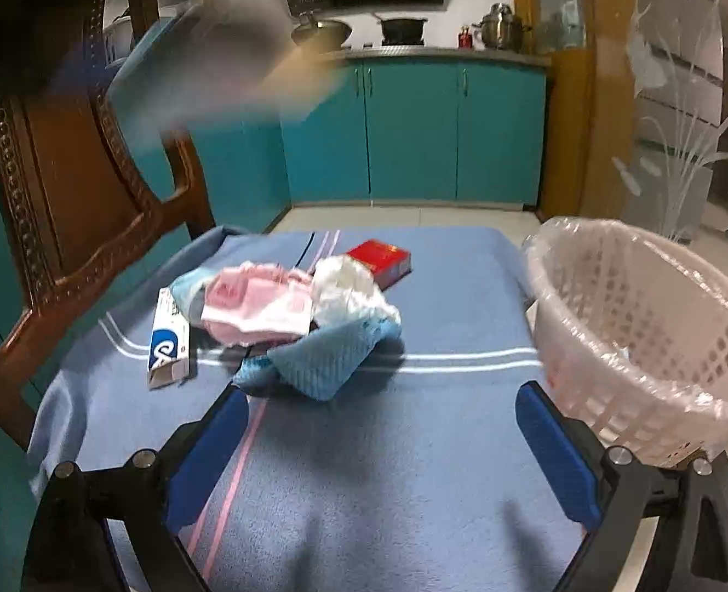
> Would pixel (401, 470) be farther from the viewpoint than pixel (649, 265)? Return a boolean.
false
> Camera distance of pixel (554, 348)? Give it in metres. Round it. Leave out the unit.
0.22
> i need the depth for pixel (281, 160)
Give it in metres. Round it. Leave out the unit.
1.54
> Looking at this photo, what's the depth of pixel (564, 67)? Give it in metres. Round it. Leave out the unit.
0.98
